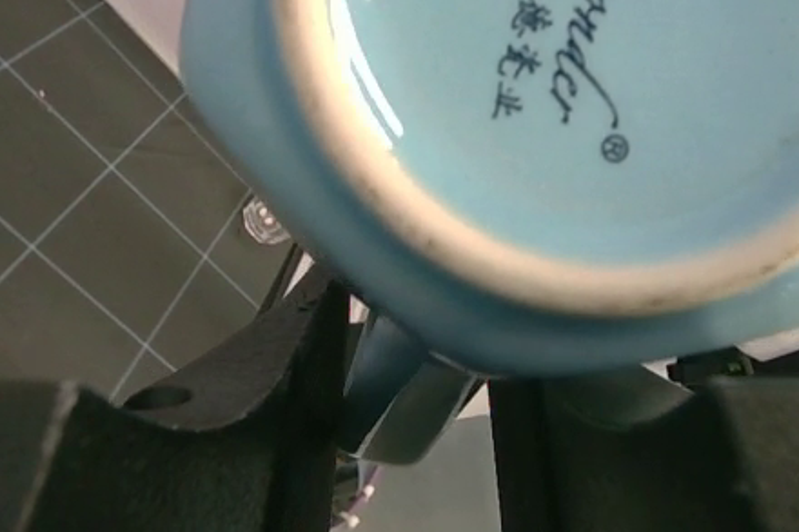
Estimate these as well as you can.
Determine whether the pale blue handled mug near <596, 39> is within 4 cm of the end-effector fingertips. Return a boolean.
False

